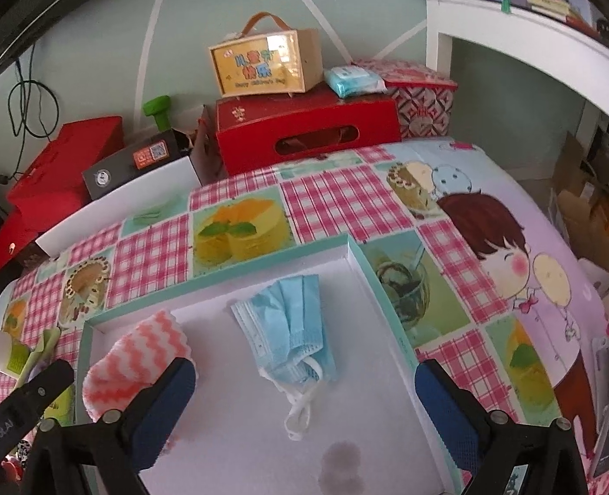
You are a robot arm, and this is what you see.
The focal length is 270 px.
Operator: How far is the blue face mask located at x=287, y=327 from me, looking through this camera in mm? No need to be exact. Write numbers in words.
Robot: One hundred eighty millimetres
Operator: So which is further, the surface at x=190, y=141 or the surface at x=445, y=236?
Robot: The surface at x=190, y=141
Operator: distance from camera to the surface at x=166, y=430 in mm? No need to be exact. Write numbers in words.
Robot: Sixty-seven millimetres
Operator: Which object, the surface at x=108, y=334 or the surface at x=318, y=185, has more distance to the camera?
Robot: The surface at x=318, y=185
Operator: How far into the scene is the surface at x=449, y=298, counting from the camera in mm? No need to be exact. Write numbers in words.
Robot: Two hundred twelve millimetres
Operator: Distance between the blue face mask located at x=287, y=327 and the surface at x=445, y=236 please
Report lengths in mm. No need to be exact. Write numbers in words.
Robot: One hundred ninety-three millimetres
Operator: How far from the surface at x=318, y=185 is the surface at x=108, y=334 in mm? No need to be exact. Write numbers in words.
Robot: Three hundred two millimetres
